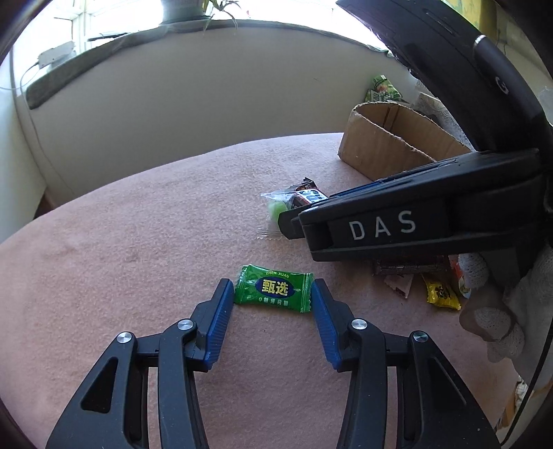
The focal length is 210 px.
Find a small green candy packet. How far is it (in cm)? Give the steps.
Position in the image: (279, 289)
Endpoints: (272, 305), (276, 270)
Span in the image = √((276 - 272)² + (305 - 270)²) = 35 px
Actual span ≈ 2.1 cm
Distance = focal length × actual span / span in the image = 210 × 2.1 / 35 = 12.6 cm
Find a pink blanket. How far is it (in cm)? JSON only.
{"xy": [129, 256], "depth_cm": 12.8}
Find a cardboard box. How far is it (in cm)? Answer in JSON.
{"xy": [386, 139], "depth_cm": 15.7}
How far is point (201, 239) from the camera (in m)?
0.144
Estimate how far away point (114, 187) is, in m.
0.171
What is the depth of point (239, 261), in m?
0.136
